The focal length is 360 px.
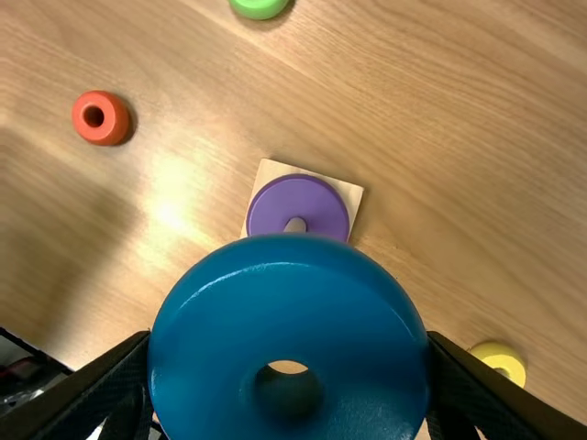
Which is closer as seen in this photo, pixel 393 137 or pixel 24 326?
pixel 393 137

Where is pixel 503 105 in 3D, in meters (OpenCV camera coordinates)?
(0.169, -0.091, 0.277)

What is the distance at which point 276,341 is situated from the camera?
0.076 m

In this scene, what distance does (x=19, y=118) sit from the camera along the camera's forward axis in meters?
0.305

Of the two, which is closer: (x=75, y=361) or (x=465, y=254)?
(x=465, y=254)

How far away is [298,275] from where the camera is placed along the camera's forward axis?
7.3 cm

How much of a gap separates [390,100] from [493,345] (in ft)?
0.730

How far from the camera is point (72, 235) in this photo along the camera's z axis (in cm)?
31.8

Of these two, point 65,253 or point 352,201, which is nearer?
point 352,201

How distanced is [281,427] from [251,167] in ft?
0.779

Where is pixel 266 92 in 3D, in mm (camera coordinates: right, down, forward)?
(-17, -105, 288)

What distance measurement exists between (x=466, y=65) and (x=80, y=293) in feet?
1.260

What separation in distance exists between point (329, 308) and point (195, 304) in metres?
0.028

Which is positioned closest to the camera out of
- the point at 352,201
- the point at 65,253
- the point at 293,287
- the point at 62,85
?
the point at 293,287

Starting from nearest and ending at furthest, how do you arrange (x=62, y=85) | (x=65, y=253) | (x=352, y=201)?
(x=352, y=201) → (x=62, y=85) → (x=65, y=253)

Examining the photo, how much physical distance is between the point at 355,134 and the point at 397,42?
3.02 inches

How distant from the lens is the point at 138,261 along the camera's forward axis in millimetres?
317

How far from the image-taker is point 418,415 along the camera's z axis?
8.0 cm

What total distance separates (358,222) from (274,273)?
235 mm

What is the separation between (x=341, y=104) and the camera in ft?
0.937

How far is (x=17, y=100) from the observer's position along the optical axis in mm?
303

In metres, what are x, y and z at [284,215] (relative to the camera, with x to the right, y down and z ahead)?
(-0.002, -0.004, 0.261)

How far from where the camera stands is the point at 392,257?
30.2 centimetres
